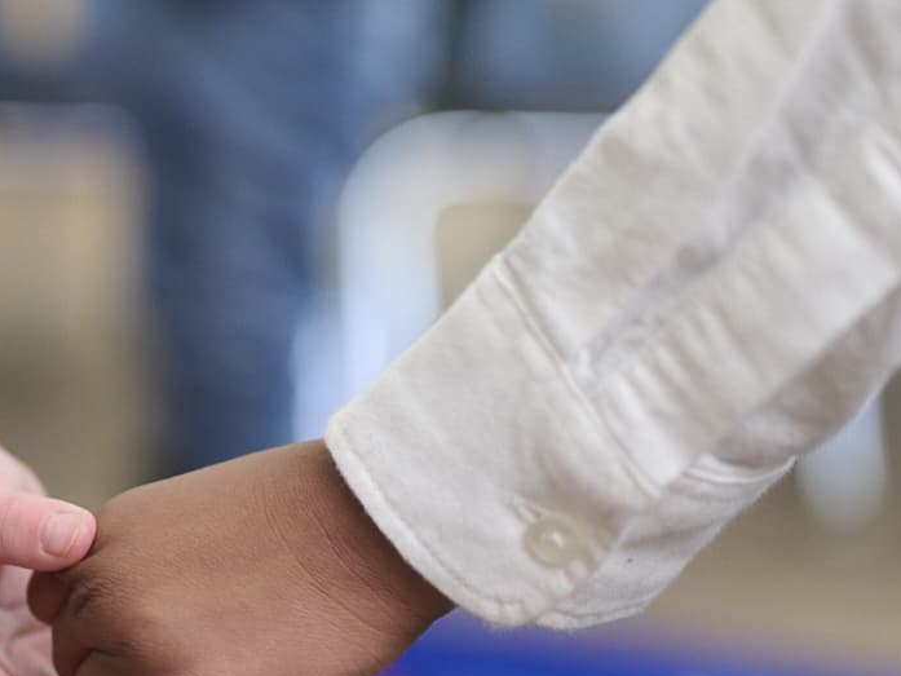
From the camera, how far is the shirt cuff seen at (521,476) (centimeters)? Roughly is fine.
Approximately 79 centimeters.
